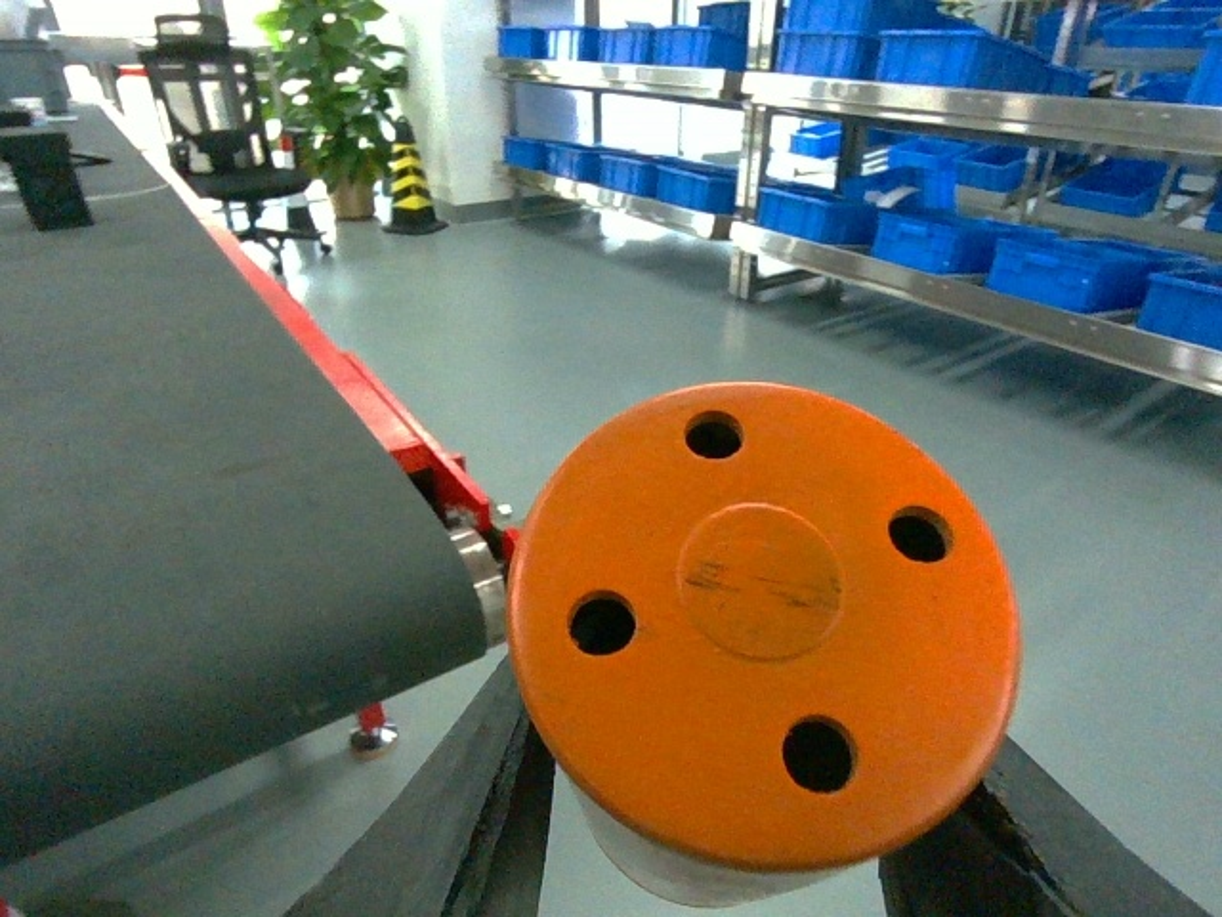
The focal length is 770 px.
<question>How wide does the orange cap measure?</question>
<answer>4.3 cm.</answer>
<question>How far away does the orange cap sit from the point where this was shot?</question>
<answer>6.5 cm.</answer>
